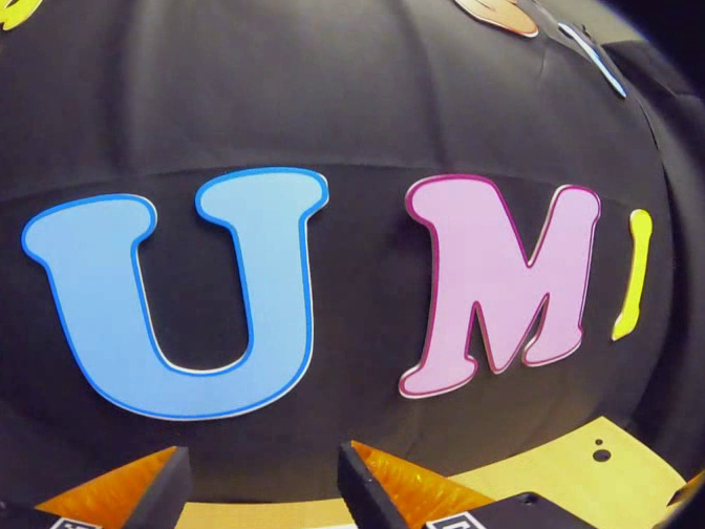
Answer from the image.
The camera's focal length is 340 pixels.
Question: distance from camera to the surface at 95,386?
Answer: About 285 millimetres.

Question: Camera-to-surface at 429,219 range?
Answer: The surface at 429,219 sits about 364 millimetres away.

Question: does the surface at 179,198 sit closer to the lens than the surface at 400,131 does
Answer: yes

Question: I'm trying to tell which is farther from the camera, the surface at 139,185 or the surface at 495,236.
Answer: The surface at 495,236 is further away.

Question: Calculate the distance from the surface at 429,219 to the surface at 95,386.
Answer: About 448 millimetres, straight-line.

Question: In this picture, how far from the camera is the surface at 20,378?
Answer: 249 millimetres, roughly.

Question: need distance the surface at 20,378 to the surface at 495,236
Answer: They're about 652 millimetres apart.

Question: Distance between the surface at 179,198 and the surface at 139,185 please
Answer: About 47 millimetres, straight-line.

